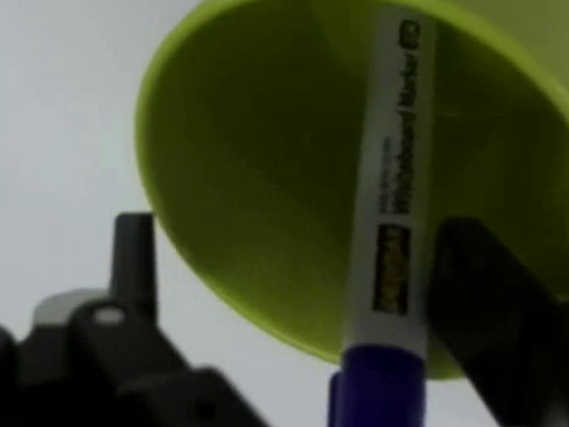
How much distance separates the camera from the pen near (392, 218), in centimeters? 17.4
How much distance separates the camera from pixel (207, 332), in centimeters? 36.3
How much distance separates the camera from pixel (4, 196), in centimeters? 36.9
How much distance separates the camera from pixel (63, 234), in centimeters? 36.7
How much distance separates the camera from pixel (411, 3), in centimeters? 13.2
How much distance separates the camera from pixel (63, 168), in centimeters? 34.0
